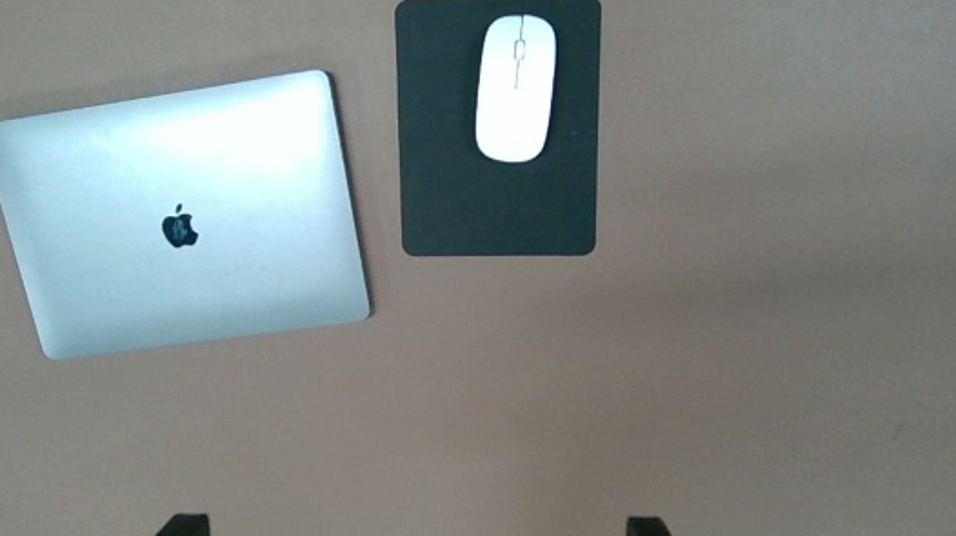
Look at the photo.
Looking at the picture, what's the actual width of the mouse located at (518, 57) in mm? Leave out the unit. 57
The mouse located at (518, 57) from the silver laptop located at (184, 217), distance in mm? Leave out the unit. 310
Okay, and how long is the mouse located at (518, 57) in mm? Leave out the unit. 113
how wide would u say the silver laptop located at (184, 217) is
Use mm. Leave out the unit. 211
